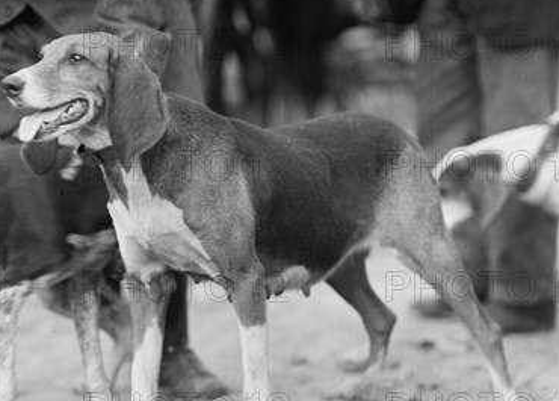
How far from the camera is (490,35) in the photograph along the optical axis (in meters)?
6.42

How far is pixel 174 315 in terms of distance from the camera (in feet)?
16.7

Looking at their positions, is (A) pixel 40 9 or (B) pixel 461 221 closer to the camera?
(A) pixel 40 9

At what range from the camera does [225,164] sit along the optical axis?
4035 mm

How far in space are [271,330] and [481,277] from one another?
3.65 ft

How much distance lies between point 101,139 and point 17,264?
2.59ft

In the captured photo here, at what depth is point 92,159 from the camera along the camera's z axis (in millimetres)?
3982

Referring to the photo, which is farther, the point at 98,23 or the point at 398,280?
the point at 398,280

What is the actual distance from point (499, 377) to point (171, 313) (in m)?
1.34

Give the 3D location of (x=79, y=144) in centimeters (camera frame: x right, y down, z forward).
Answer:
(-64, -18, 397)

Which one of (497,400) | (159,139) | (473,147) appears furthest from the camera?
(473,147)

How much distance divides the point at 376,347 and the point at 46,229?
1.49 metres

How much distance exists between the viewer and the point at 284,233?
423 centimetres

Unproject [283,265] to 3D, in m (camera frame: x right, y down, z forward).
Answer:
(0.01, 0.22, 4.27)

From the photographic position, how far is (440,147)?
671 centimetres

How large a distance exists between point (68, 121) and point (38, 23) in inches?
56.4

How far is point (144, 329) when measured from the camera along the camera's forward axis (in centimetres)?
418

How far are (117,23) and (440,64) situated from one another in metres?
2.53

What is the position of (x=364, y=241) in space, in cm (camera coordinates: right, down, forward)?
(32, 15, 463)

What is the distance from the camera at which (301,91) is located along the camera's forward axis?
31.5 feet

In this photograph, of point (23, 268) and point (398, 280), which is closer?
point (23, 268)

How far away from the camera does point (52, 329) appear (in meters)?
6.43

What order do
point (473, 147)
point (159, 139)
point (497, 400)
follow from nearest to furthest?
1. point (159, 139)
2. point (497, 400)
3. point (473, 147)
